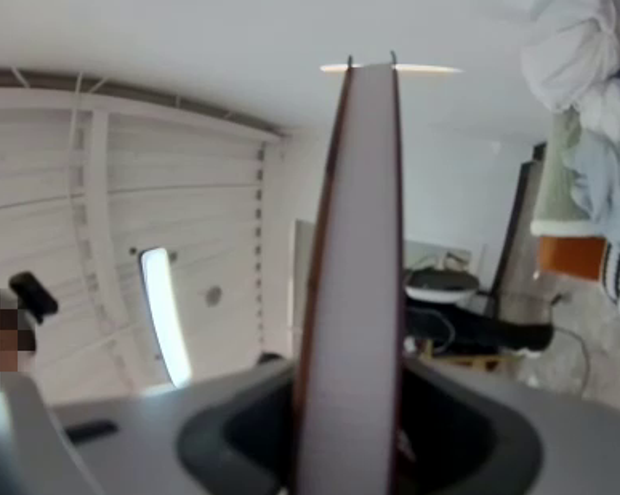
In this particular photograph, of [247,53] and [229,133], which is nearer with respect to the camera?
[247,53]

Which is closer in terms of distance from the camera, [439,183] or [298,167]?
[439,183]

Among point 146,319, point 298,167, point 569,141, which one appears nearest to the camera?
point 569,141

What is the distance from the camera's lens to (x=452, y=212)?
6.406ft

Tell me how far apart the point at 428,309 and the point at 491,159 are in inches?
61.64

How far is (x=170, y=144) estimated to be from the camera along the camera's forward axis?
175.8cm

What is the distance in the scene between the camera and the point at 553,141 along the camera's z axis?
387 millimetres

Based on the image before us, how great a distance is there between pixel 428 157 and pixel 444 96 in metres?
0.998

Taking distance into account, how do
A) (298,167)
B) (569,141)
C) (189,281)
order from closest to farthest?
(569,141) < (189,281) < (298,167)

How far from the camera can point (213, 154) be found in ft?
7.071

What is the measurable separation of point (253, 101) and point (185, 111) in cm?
53.0

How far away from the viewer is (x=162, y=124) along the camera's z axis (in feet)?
5.401

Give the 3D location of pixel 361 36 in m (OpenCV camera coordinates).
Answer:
(0.151, -0.752, 0.666)

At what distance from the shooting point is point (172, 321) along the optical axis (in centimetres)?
164.3

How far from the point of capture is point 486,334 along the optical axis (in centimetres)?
103.8

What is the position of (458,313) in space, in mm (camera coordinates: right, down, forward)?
(806, 371, 1126)

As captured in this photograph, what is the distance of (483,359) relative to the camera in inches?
50.46

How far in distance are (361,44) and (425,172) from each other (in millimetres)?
1547

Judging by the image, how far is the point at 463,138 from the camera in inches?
68.17

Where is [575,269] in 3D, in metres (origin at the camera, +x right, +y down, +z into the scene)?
(0.693, 0.066, 0.397)

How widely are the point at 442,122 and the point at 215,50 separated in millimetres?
1518

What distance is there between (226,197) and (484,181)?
250.7cm
